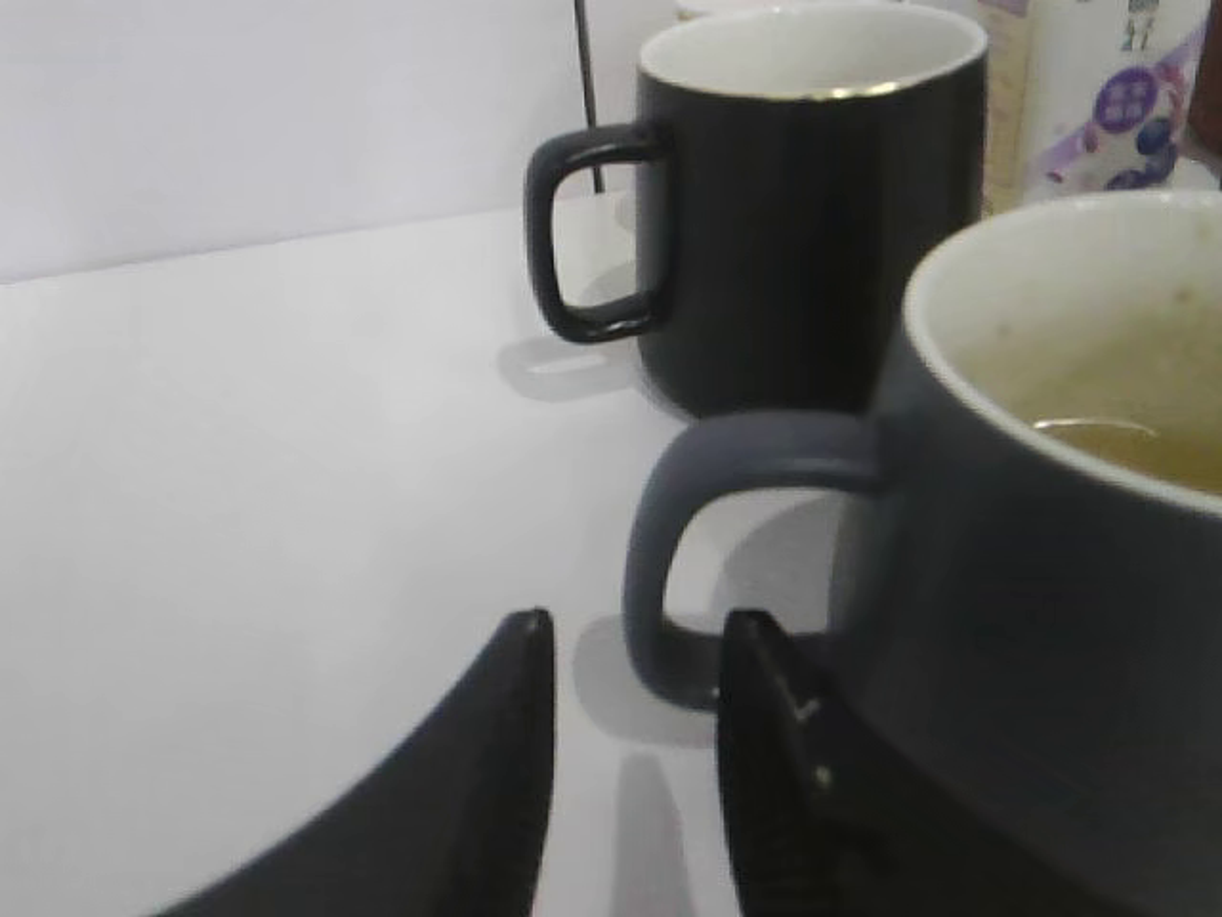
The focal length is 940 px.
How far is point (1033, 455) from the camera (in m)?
0.10
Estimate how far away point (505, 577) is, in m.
0.21
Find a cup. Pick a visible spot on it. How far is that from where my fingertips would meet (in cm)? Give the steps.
Where the fingertips would meet: at (632, 704), depth: about 12.0 cm
Cup: at (804, 142), depth: about 19.7 cm
Forward = object depth - fingertip depth = 19.7 - 12.0 = 7.7 cm
Right of the fingertips: about 3.8 cm
Down from the fingertips: about -9.5 cm
Total distance = sqrt(forward^2 + right^2 + down^2) = sqrt(7.7^2 + 3.8^2 + (-9.5)^2) = 12.8 cm
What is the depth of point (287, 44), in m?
0.34
